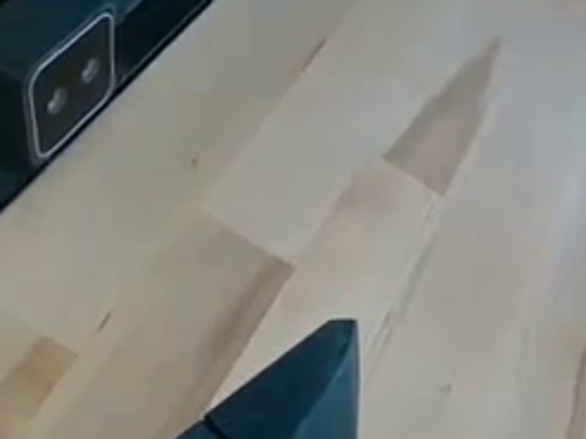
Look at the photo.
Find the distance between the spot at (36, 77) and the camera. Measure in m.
0.250 m, roughly.

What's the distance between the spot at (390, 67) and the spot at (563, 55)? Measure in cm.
Just about 11.0 cm.

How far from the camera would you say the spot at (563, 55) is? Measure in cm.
Depth: 40.6 cm.

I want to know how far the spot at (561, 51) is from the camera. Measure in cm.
The camera is 40.7 cm from the spot at (561, 51).

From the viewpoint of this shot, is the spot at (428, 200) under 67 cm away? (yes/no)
yes

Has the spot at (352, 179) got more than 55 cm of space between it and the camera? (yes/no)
no

